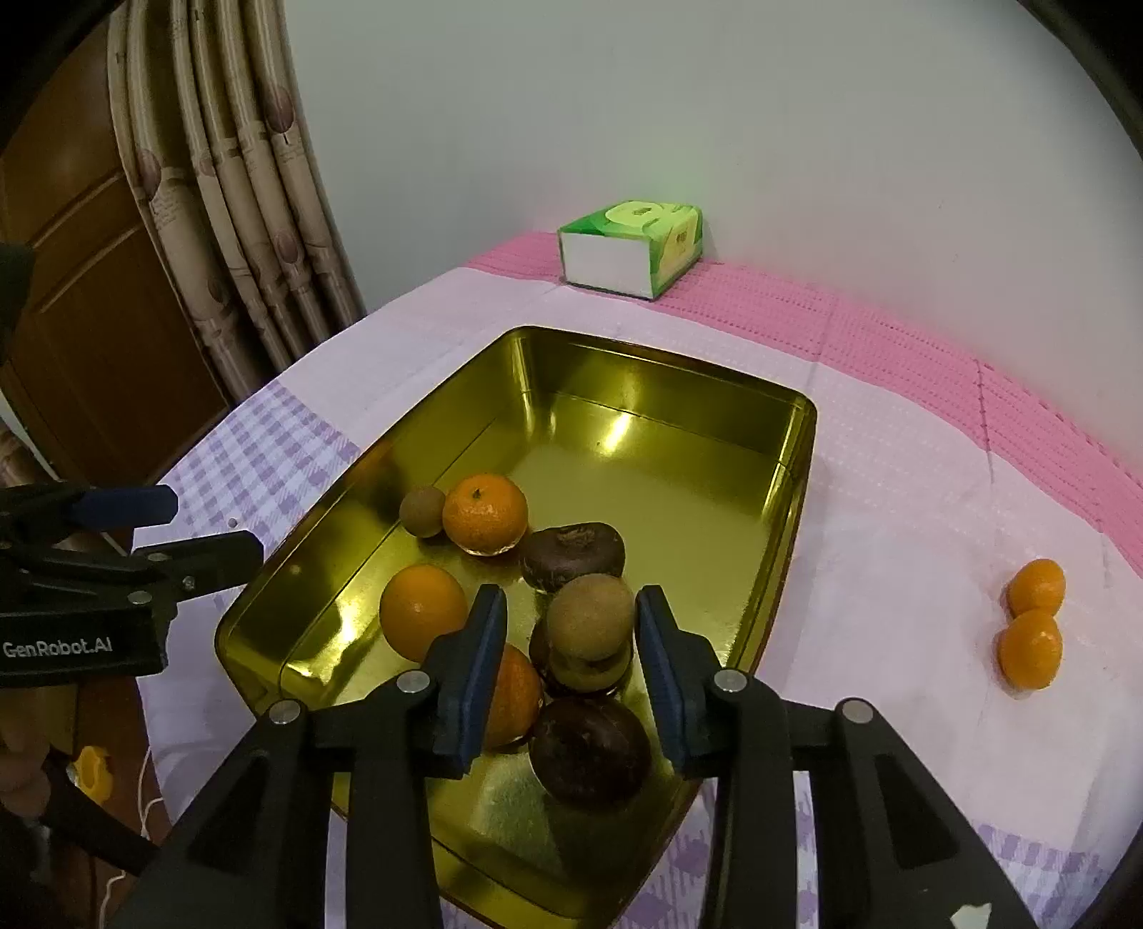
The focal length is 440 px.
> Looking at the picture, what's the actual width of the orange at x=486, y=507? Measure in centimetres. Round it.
4 cm
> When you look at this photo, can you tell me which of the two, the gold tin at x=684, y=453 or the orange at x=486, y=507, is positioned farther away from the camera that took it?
the gold tin
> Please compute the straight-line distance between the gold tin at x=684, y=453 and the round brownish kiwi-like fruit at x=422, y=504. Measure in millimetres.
135 mm
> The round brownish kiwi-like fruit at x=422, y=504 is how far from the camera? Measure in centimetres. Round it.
20 cm
